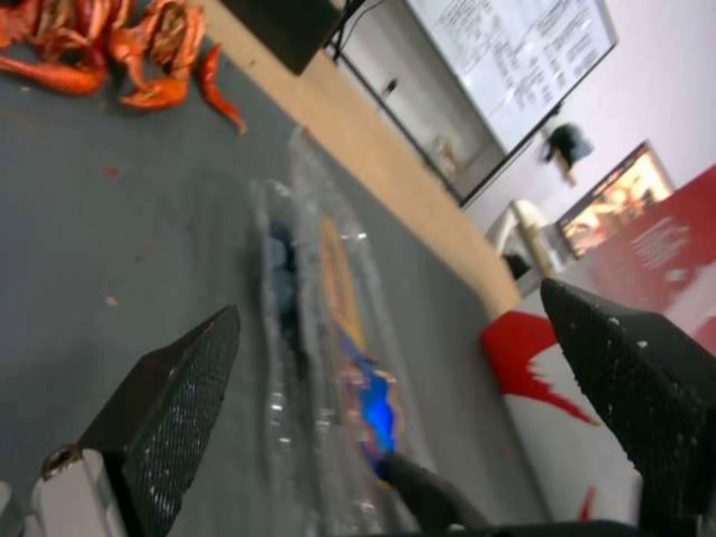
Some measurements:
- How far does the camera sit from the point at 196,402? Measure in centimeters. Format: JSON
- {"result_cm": 9.3}
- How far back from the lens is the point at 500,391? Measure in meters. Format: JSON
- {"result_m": 0.444}
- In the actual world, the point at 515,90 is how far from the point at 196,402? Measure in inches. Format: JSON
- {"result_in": 117.0}
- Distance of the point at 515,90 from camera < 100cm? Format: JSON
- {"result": false}
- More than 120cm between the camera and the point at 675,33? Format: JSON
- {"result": true}
